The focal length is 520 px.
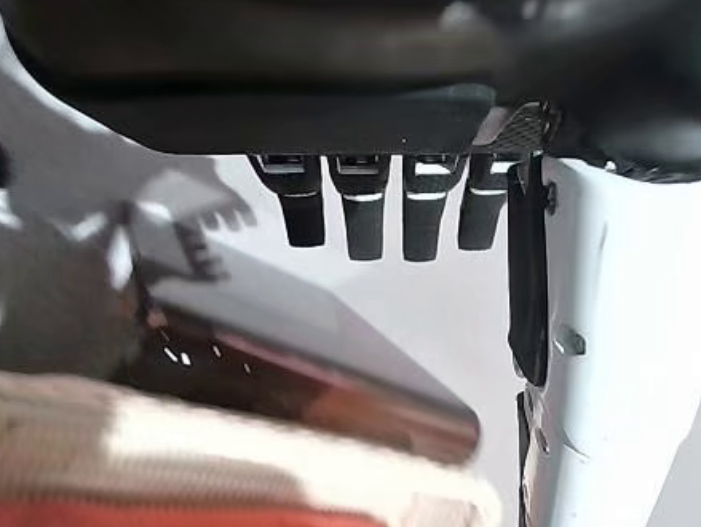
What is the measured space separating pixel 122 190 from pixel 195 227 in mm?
87

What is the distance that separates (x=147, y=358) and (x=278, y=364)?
0.251 feet

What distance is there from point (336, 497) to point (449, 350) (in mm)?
567

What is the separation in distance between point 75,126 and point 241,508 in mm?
476

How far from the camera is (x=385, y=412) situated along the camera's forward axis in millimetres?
366

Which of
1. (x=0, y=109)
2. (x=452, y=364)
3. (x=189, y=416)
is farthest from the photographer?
(x=452, y=364)

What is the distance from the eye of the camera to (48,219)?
1.927 ft

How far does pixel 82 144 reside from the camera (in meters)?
0.60

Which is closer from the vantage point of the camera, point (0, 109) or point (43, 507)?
point (43, 507)

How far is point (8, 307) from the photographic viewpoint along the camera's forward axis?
0.57 m

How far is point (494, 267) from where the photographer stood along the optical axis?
2.927 feet

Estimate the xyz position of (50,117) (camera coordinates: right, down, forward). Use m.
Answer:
(-0.312, -0.152, 0.583)

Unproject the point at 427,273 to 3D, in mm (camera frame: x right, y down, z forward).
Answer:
(125, 17, 826)

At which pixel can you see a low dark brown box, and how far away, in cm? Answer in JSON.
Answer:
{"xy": [321, 380], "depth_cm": 34.2}

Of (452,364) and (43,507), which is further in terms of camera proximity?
(452,364)

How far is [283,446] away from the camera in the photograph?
25.6 centimetres

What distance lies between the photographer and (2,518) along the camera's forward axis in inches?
9.44

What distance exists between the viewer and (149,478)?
0.868 ft
